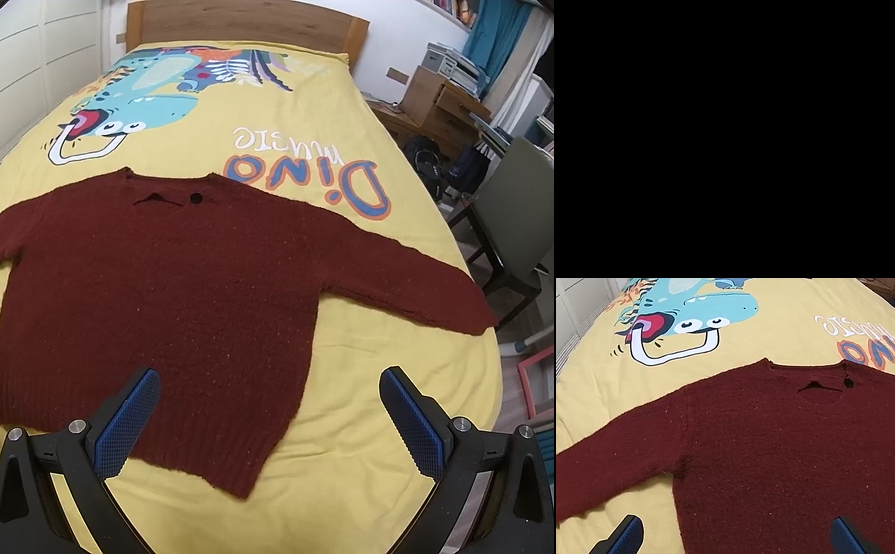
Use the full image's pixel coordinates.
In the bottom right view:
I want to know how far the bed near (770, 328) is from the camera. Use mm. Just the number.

569

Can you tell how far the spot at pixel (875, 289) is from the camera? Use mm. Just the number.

1269

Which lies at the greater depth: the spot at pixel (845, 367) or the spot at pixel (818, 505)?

spot at pixel (845, 367)

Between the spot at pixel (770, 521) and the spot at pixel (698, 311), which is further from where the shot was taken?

spot at pixel (698, 311)

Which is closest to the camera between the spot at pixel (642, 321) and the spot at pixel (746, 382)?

spot at pixel (746, 382)

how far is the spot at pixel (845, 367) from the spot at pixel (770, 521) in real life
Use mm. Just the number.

351

